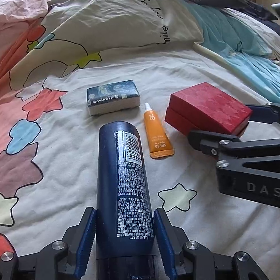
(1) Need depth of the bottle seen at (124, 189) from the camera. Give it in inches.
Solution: 4.2
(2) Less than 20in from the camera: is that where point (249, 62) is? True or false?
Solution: true
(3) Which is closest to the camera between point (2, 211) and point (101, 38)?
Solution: point (2, 211)
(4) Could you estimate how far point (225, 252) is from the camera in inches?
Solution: 4.1
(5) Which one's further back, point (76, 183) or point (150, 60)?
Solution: point (150, 60)
